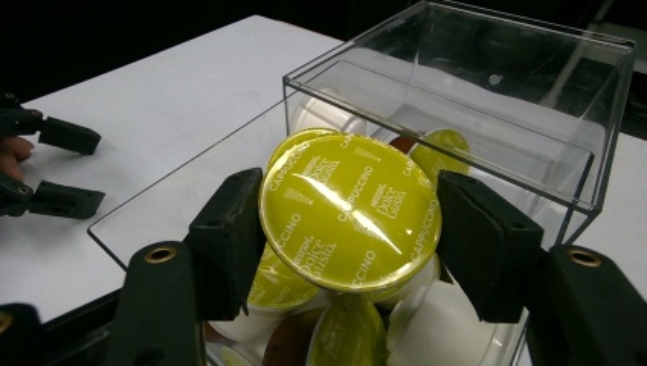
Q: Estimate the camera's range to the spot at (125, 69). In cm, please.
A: 40.6 centimeters
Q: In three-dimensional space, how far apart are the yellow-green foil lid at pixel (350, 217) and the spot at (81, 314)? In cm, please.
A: 5.9 centimeters
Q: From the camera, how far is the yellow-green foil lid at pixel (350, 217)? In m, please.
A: 0.084 meters
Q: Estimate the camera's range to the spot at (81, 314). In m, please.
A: 0.061 meters
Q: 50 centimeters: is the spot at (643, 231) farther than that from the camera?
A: no
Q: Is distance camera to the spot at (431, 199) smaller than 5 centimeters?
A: no
